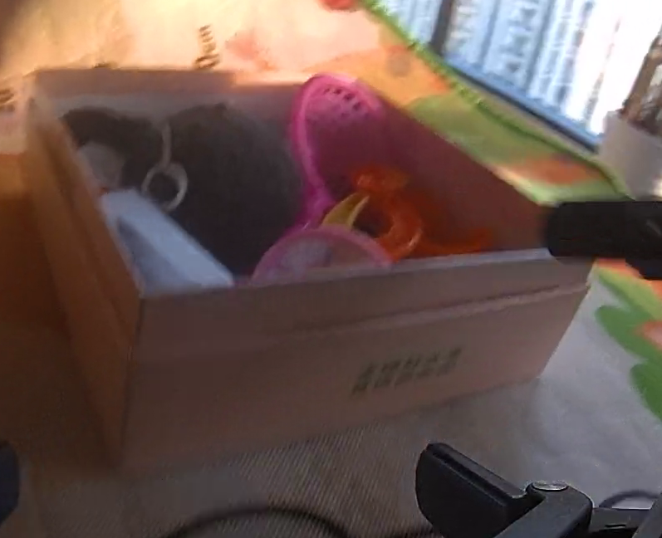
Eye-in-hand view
I wonder if the spot at [448, 50] is further away from the camera than the spot at [220, 152]. True or false?
=> true
How far off is the spot at [432, 347] from whoever took this picture? No need to be exact.
=> 21 cm
In three-dimensional space, how far apart are the spot at [220, 152] and the spot at [532, 171]? No need to be exact.
=> 43 cm
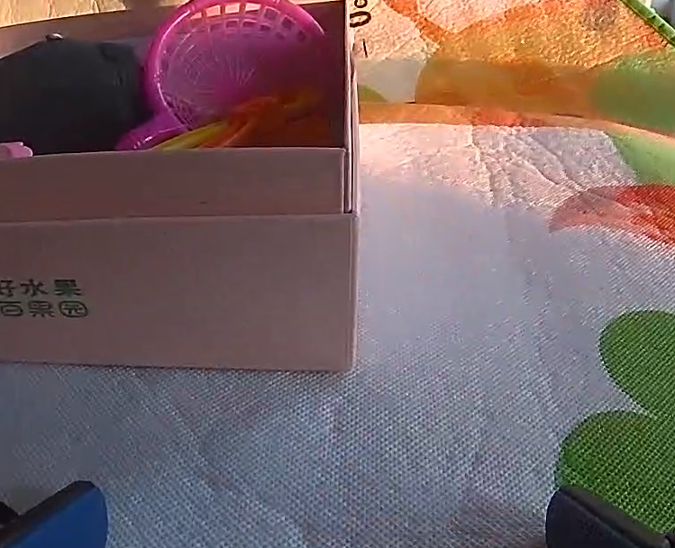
I wonder if the spot at [459, 149] is further away from the camera than the spot at [287, 468]. True or false?
=> true
How far off is the spot at [206, 408] from whoever took this picture? No need to be exact.
=> 18 cm
In three-dimensional space, how far apart are the spot at [546, 244] and the spot at [287, 468]? No need to be exact.
=> 14 cm
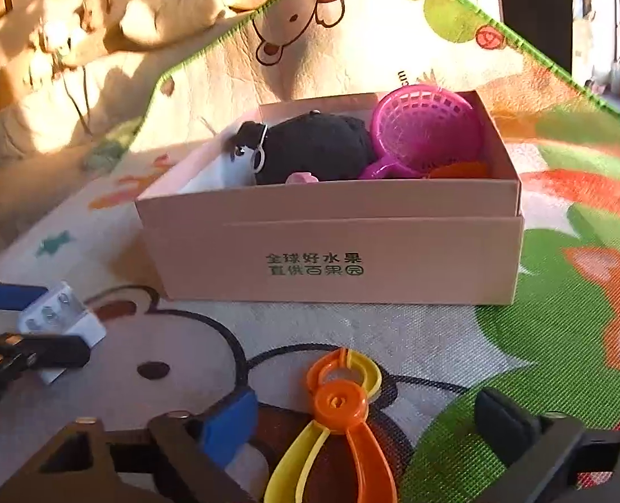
I wonder if the spot at [577, 279] is further away from the camera than the spot at [289, 58]. True or false?
=> false
How far off is the spot at [136, 2] from whoever took this picture? No need to be exact.
=> 114 cm
In three-dimensional space, how far apart are the spot at [250, 36] and the spot at [588, 188]? No need to be exact.
=> 66 cm
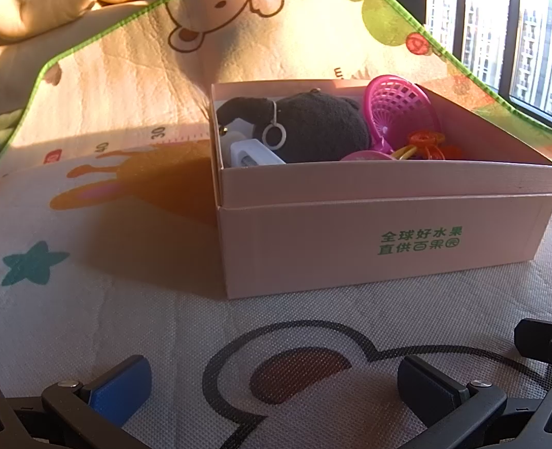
I wonder if the spot at [88, 72] is further away from the camera than the spot at [172, 428]. True or false?
=> true
How far off is the spot at [498, 4] from whoever took this picture? No need to be exact.
=> 222 cm
In three-dimensional space, how far apart are the spot at [71, 355] and the spot at [431, 200]? No need to be exact.
=> 18 cm
